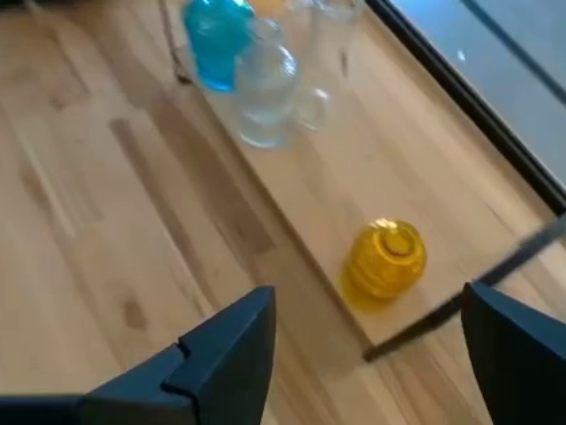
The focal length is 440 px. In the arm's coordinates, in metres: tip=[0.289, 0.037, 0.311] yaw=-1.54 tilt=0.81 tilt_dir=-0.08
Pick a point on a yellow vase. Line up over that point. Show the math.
Yellow vase: at (384, 266)
Spot straight below the gripper: (302, 399)
Offset right in the image: about 0.054 m
Offset up in the image: about 0.086 m
Image right, in the arm's axes = (cos(yaw), sin(yaw)) = (cos(-1.54), sin(-1.54)) = (0.031, -1.000)
Image up, in the arm's axes = (-sin(yaw), cos(yaw)) = (1.000, 0.031)
Move = offset right * image right + offset up * image up = 0.054 * (0.031, -1.000) + 0.086 * (1.000, 0.031) = (0.088, -0.051) m
New position = tip + move = (0.289, 0.037) + (0.088, -0.051) = (0.377, -0.014) m
Length of the move = sqrt(0.088^2 + (-0.051)^2) = 0.102 m
Already lined up (within 0.02 m)? 0.102 >= 0.02, so no
